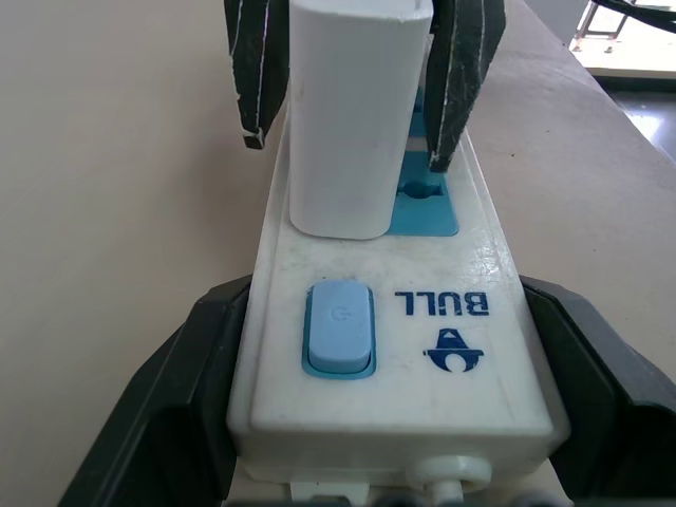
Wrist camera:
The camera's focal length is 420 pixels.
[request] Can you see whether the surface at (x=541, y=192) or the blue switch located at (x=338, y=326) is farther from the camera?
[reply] the surface at (x=541, y=192)
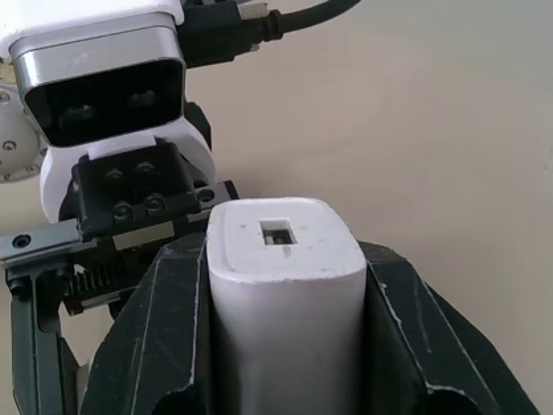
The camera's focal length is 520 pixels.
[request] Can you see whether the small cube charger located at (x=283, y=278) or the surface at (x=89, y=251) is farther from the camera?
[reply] the surface at (x=89, y=251)
